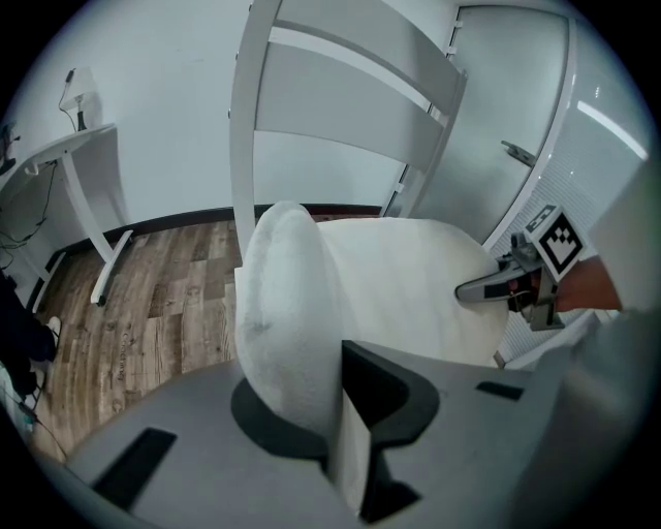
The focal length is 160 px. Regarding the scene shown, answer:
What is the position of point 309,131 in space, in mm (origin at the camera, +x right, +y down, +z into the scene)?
(-25, -160, 154)

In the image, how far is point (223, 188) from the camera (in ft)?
2.880

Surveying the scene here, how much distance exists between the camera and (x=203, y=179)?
2.524 ft

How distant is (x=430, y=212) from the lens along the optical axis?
1.176 m

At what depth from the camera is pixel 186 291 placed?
0.597m

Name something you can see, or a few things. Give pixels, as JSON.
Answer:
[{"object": "white desk", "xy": [68, 165]}]

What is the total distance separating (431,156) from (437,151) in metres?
0.020

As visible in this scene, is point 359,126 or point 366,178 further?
point 366,178

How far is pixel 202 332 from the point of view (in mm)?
508

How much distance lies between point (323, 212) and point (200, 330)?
121.5 cm

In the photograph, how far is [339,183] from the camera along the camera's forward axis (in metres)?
1.213

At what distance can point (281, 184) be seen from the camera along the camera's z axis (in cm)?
104.0

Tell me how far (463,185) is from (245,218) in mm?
1410

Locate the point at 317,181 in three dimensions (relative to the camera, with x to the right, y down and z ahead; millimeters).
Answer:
(-98, -646, 1130)

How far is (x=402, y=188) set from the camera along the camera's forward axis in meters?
1.355

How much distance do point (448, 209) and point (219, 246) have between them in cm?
167.5

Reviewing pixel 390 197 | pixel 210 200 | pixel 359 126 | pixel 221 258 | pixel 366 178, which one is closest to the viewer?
pixel 359 126

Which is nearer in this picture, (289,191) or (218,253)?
(218,253)
